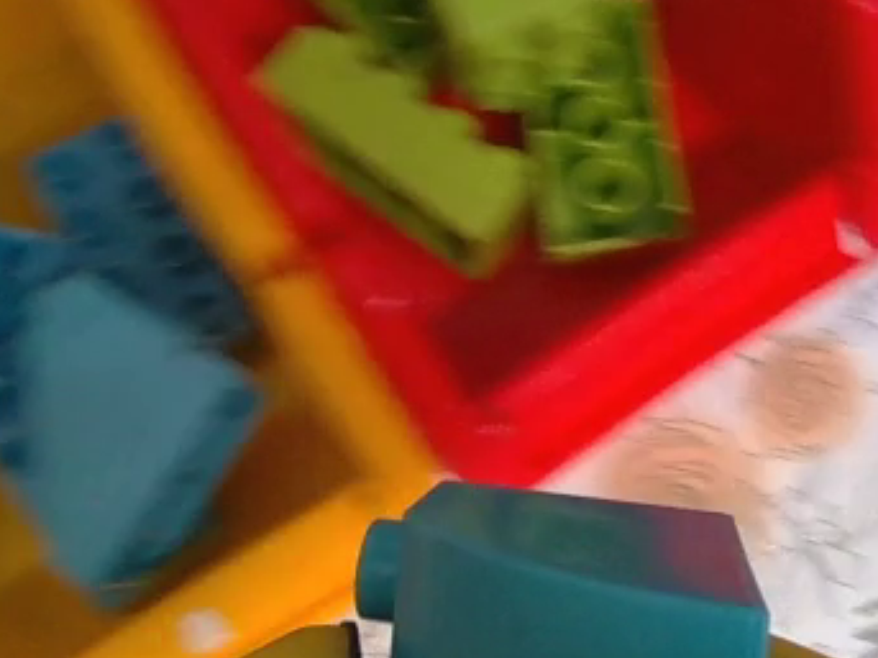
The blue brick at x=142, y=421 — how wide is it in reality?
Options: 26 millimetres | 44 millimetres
44 millimetres
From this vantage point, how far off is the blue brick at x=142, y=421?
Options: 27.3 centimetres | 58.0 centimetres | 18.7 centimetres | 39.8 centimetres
18.7 centimetres
